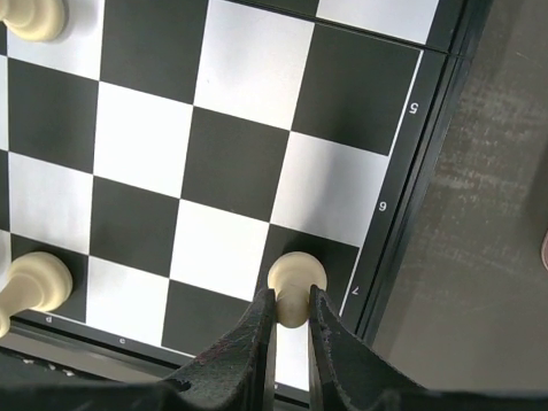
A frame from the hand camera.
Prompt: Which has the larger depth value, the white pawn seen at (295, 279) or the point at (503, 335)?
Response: the point at (503, 335)

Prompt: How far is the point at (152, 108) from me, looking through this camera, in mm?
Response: 166 mm

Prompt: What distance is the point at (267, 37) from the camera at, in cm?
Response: 15 cm

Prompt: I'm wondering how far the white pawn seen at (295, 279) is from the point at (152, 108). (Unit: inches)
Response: 3 in

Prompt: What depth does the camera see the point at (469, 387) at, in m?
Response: 0.20 m

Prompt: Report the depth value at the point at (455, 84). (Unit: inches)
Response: 6 in

